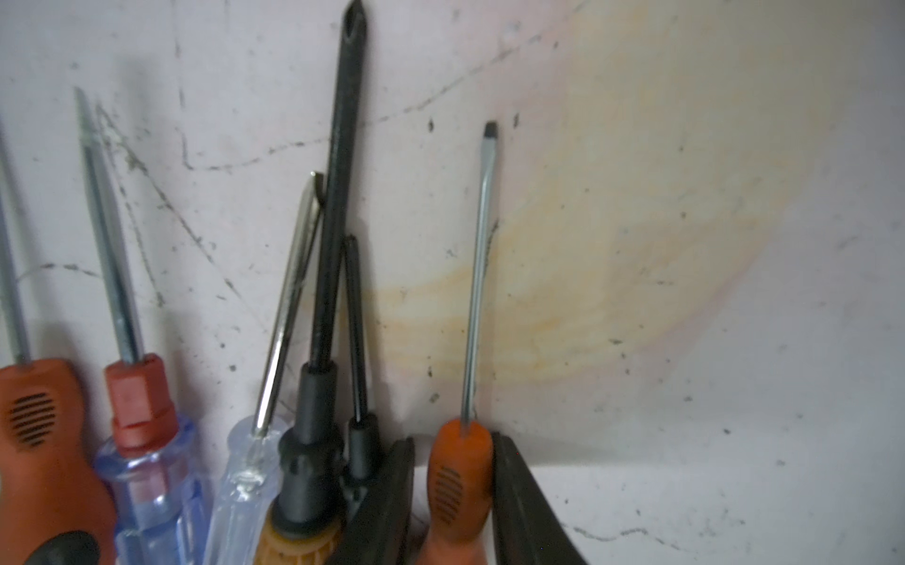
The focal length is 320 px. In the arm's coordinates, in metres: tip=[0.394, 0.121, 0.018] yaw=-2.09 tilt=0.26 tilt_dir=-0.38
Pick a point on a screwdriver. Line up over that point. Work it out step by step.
Screwdriver: pixel (460, 479)
Spot straight below the gripper: (449, 458)
Error right in the picture ~ 0.003 m
Error up in the picture ~ 0.006 m, after correcting for the viewing angle (in raw pixels, the point is below the landing spot)
Picture right, in the arm's axes = (cos(yaw), sin(yaw)) = (cos(-2.09), sin(-2.09)) = (-0.496, -0.868)
Picture up, in the arm's axes = (-sin(yaw), cos(yaw)) = (0.868, -0.496)
Move = error right * picture right + error up * picture up = 0.003 * (-0.496, -0.868) + 0.006 * (0.868, -0.496) = (0.004, -0.006) m
Target = tip + move = (0.394, 0.121) + (0.004, -0.006) = (0.398, 0.115) m
Length of the move = sqrt(0.004**2 + (-0.006)**2) = 0.007 m
Lined up before moving (within 0.02 m)? 0.007 < 0.02, so yes
